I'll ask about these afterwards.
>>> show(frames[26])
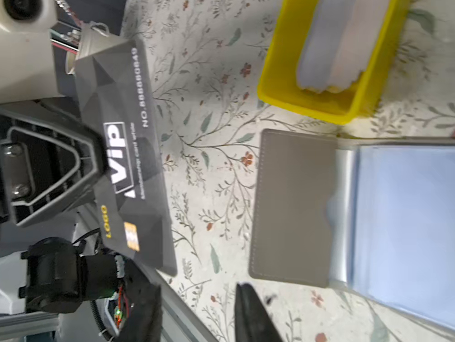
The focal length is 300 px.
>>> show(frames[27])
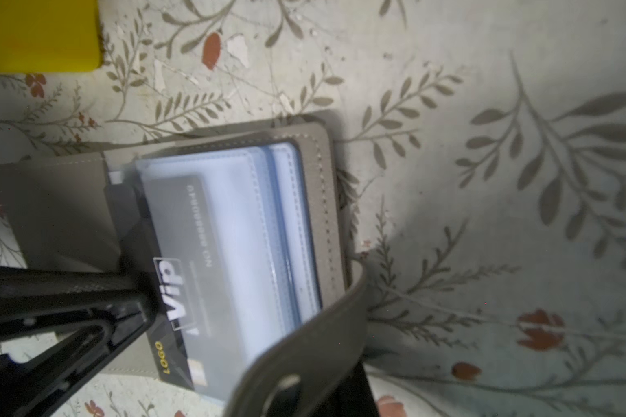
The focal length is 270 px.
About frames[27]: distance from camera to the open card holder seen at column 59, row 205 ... 0.122 m
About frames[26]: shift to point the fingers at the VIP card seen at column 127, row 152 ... Left: 0.028 m, up: 0.023 m
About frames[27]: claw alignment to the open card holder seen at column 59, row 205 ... Left: 0.124 m, up: 0.028 m
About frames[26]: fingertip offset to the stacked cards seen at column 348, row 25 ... Right: 0.105 m, up: 0.051 m, forward: 0.153 m
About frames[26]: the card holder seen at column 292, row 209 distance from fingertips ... 0.152 m
